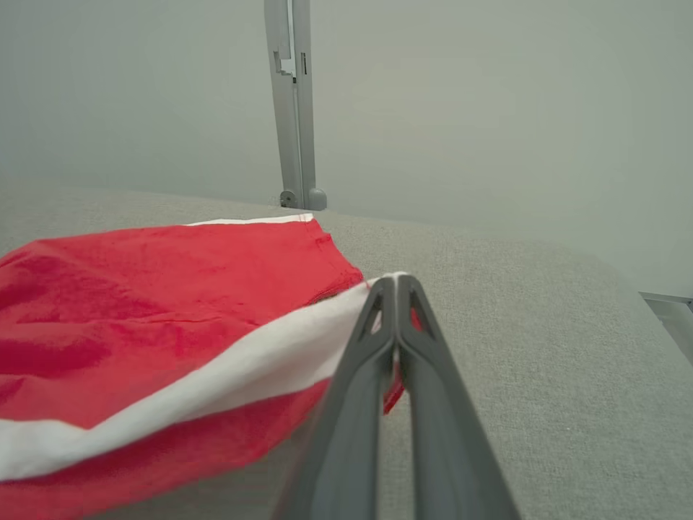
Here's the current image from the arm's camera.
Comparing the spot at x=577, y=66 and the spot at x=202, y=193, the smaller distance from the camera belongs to the spot at x=577, y=66.
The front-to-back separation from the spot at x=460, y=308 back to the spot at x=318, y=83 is 35.4cm.
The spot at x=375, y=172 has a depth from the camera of 75.3cm.
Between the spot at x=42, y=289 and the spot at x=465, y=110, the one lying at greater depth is the spot at x=465, y=110.
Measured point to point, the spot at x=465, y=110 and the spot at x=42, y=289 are 65.5cm apart.
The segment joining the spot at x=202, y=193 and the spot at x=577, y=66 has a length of 79.6cm.
